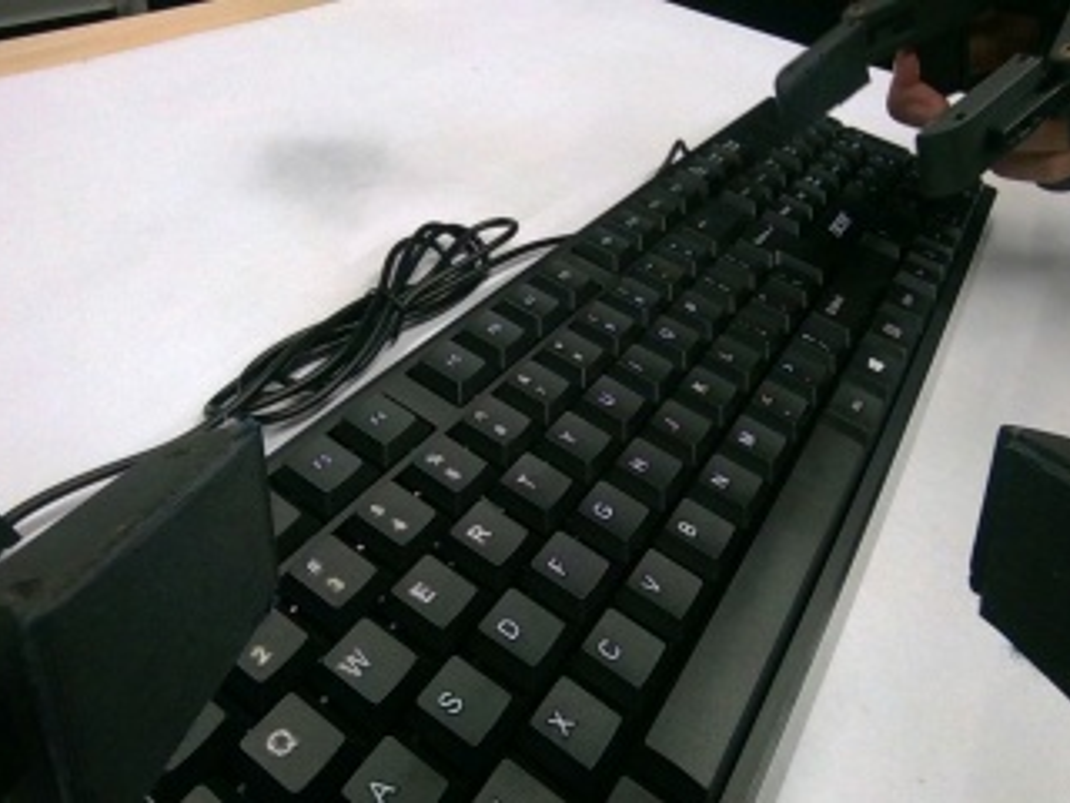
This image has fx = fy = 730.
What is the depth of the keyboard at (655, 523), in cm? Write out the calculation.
True size ≈ 13.1 cm
Edges: (346, 400), (834, 595)
Size in pixels = sqrt((834 - 346)^2 + (595 - 400)^2) = 526 px
Distance from the camera = focal length * true size / size in pixels = 730 * 13.1 / 526 = 18.2 cm
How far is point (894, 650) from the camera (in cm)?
18.1
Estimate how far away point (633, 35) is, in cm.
48.7
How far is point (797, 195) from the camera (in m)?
0.312
